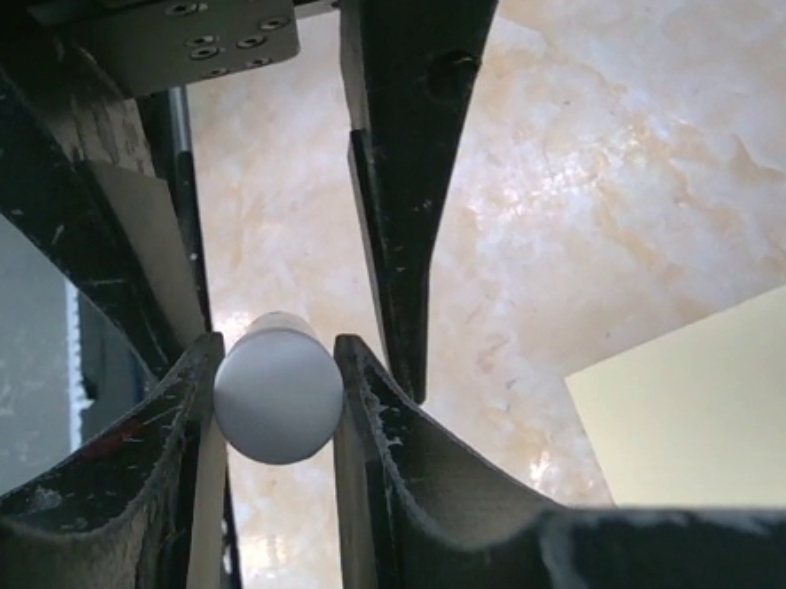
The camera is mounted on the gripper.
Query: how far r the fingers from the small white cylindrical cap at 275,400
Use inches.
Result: Roughly 1.5 in.
